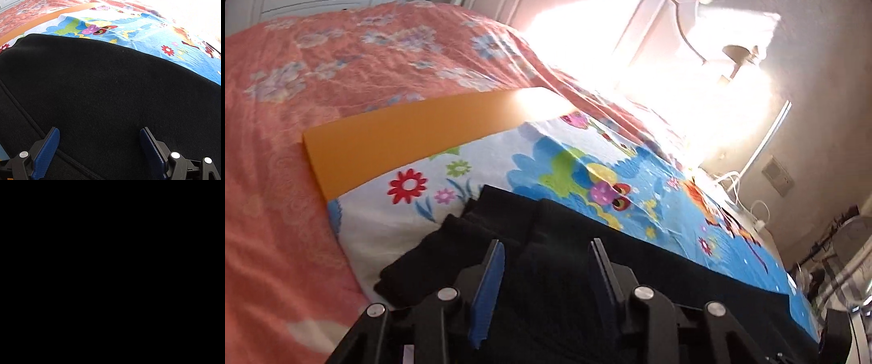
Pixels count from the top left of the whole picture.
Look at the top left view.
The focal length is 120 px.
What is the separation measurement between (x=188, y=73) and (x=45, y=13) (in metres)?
0.59

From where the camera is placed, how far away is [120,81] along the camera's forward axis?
0.474 feet

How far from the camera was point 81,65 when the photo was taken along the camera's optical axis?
0.16 metres

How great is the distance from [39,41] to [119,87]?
0.17 m

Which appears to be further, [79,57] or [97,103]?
[79,57]

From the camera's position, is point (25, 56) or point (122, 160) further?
point (25, 56)

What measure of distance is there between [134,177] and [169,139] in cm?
5.0

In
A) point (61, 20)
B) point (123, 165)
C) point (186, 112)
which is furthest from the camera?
point (61, 20)

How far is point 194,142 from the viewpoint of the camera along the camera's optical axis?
10.3 centimetres

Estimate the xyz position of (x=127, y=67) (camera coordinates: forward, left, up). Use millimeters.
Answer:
(157, -22, 29)

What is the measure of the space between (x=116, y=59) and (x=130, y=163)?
127 millimetres

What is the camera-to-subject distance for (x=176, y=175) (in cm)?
4.9

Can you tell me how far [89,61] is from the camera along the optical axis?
162 millimetres

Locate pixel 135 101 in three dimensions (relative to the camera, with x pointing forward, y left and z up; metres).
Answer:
(0.130, -0.027, -0.012)

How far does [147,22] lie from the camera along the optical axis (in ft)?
1.23

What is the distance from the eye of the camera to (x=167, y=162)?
0.07 metres

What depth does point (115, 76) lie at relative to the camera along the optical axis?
0.486 feet
